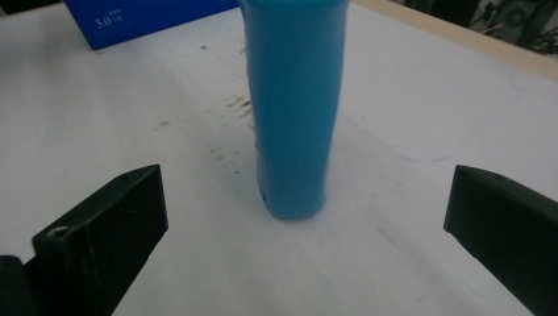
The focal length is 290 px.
Distance of the bottle at <294, 112> relative to the surface at <46, 134>? Somewhere around 10.3 inches.
Please report the distance between the lens and the bottle at <294, 112>. That's 5.2 inches.
Is the surface at <108, 170> nearer the camera than the surface at <338, 246>, or is it the reverse? The surface at <338, 246> is closer.
